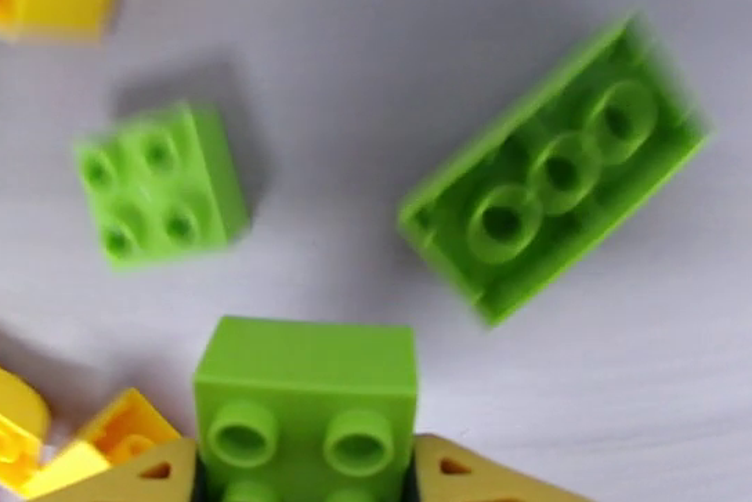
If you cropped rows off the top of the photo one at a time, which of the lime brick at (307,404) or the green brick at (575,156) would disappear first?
the green brick
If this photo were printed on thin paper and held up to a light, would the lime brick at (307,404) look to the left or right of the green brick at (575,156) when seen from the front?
left
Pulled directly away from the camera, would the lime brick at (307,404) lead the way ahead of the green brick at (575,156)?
no
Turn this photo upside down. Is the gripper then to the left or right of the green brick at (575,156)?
right
